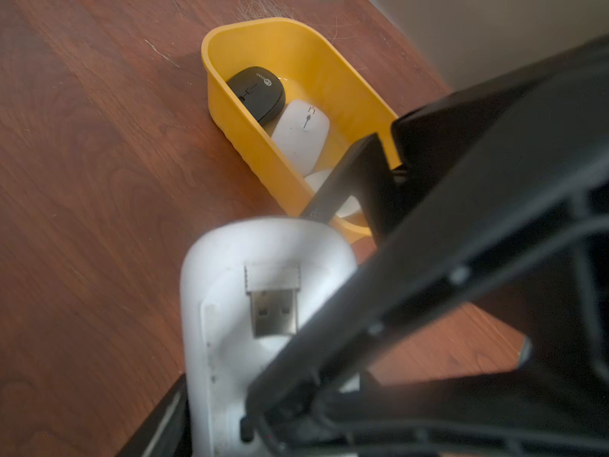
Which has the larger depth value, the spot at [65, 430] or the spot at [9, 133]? the spot at [9, 133]
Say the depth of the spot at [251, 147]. 0.245 m
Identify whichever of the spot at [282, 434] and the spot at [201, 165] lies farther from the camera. the spot at [201, 165]
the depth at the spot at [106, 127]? 0.231 m
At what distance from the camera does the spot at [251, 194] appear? 0.262 m
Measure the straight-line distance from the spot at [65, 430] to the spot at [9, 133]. 0.227 m
